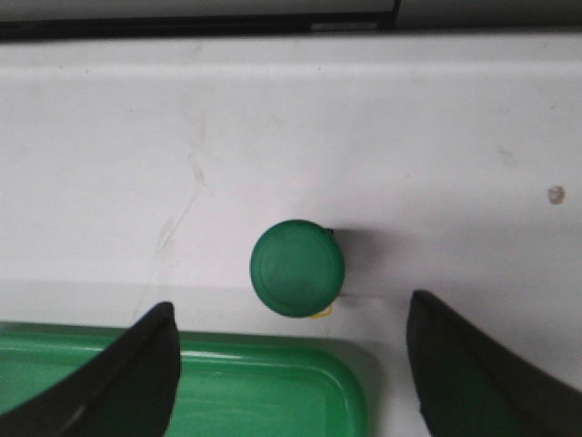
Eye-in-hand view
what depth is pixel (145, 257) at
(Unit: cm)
26.6
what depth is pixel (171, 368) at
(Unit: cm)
10.7
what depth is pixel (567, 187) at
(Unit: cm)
24.6
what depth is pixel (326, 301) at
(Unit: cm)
17.8
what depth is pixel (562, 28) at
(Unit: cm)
25.7
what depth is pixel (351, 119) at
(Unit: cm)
26.3
